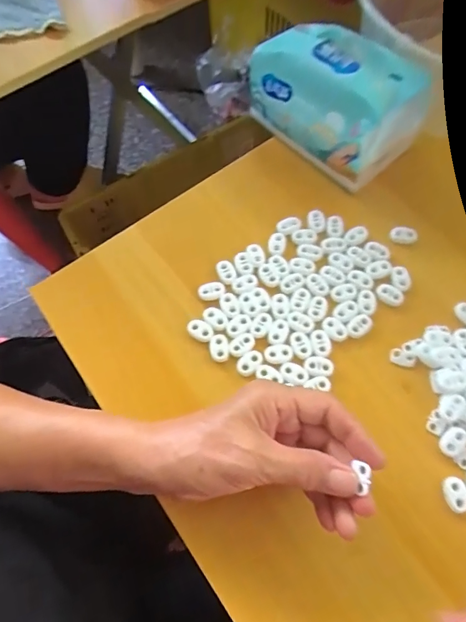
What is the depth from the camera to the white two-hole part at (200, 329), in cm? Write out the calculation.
Edges: (188, 323), (211, 339)
Physical size across the view ≈ 2.3 cm
Size in the image = sqrt((211 - 188)^2 + (339 - 323)^2) = 28 px
Focal length ≈ 400 px
Depth = focal length * physical size / size in the image = 400 * 2.3 / 28 = 32.9 cm
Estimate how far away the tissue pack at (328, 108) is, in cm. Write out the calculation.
Edges: (261, 43), (405, 151)
Physical size across the view ≈ 16.5 cm
Size in the image = sqrt((405 - 261)^2 + (151 - 43)^2) = 180 px
Depth = focal length * physical size / size in the image = 400 * 16.5 / 180 = 36.7 cm
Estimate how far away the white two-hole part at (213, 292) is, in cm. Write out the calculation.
Edges: (197, 291), (225, 291)
Physical size across the view ≈ 2.4 cm
Size in the image = 225 - 197 = 28 px
Depth = focal length * physical size / size in the image = 400 * 2.4 / 28 = 34.3 cm
